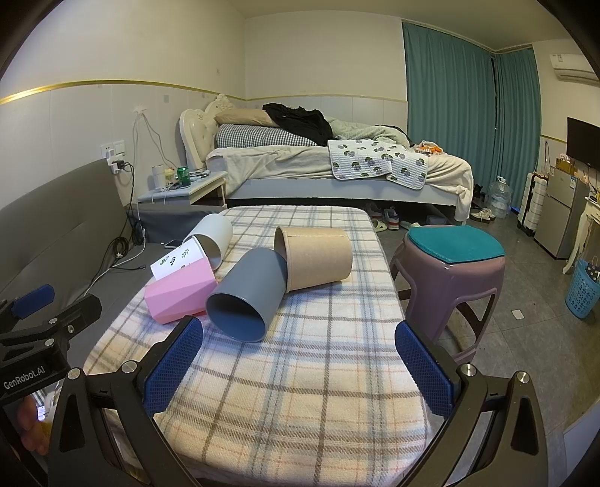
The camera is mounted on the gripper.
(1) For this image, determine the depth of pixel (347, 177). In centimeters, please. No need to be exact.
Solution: Roughly 141 cm
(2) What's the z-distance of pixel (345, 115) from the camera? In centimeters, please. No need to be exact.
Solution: Roughly 250 cm
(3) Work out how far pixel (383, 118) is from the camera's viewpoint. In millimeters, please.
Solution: Roughly 2445 mm
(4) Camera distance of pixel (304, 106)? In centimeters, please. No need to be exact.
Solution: Roughly 250 cm
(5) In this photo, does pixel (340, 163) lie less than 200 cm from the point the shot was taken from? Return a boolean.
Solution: True
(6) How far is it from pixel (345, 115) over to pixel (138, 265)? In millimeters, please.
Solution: Roughly 2761 mm
